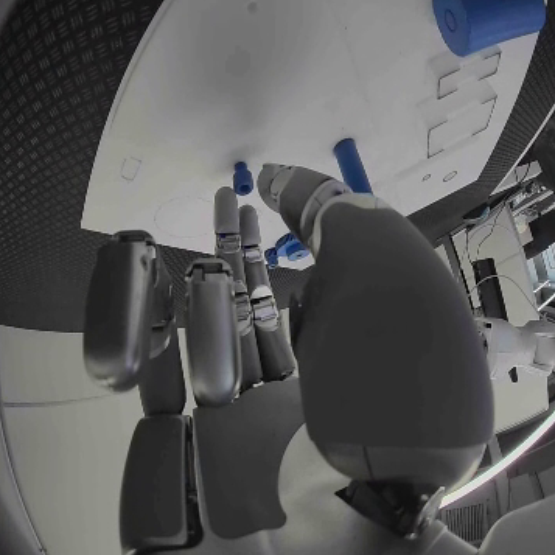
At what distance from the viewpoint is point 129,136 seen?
0.10m

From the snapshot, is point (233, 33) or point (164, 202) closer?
point (233, 33)

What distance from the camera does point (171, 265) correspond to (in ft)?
0.91

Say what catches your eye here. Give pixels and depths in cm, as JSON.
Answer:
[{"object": "peg", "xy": [352, 165], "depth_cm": 12.7}]

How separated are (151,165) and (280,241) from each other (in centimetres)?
18.3

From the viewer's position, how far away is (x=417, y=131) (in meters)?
0.14

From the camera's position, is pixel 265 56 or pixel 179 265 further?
pixel 179 265

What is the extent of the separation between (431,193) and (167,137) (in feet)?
1.12

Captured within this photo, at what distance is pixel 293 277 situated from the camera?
0.51 metres

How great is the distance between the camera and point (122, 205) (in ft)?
0.48

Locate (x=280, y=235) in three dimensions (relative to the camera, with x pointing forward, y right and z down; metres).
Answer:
(0.273, 0.004, -0.044)

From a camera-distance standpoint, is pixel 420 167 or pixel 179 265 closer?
pixel 420 167

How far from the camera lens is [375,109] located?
11.9 centimetres

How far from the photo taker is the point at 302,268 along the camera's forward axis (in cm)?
44.9

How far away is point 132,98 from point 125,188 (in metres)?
0.07

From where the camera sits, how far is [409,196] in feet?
0.82

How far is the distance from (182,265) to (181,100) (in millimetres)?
221

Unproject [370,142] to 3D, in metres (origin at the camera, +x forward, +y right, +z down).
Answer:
(0.148, 0.077, -0.091)
